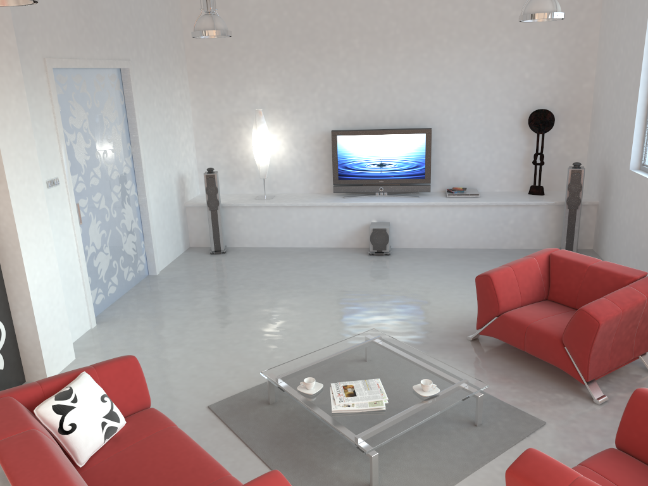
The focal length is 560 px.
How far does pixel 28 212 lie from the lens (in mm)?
4342

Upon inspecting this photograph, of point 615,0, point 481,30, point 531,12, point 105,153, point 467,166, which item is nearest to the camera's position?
point 531,12

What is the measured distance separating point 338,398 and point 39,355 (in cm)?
255

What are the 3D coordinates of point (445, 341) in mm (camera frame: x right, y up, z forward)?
(1084, -880, 5020)

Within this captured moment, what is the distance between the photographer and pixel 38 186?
14.6 ft

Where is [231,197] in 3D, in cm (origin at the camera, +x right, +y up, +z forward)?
(-134, 66, 815)

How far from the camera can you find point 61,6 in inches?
200

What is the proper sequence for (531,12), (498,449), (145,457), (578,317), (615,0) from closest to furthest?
(145,457) → (498,449) → (578,317) → (531,12) → (615,0)

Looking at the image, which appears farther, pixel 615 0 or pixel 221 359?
pixel 615 0

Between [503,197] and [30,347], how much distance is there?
5.82 m

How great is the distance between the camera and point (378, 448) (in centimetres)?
362

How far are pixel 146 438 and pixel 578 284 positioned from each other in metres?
3.55

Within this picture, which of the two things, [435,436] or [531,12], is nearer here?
[435,436]

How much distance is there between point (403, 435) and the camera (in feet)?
12.3

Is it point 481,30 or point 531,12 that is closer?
point 531,12

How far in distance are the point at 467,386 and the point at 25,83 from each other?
13.7ft

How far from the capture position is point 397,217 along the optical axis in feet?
24.8

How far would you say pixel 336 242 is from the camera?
7787mm

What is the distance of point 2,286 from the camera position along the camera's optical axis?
4.35 m

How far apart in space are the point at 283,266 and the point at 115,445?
4.11 metres

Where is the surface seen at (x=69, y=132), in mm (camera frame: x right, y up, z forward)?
(-2428, 1055, 5362)

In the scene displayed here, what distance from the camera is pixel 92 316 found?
557 cm

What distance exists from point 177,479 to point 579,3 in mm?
7127
